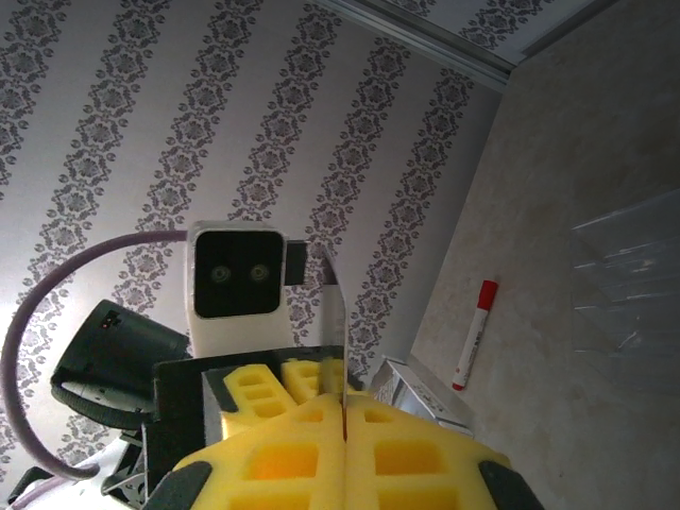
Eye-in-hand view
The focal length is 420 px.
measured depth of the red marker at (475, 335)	52.8cm
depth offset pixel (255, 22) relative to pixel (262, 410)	55.8cm
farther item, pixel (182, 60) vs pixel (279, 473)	pixel (182, 60)
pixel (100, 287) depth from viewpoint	66.9cm
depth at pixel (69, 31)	65.1cm
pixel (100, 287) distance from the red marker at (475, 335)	57.7cm
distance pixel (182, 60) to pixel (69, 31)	17.1cm
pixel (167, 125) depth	68.7cm
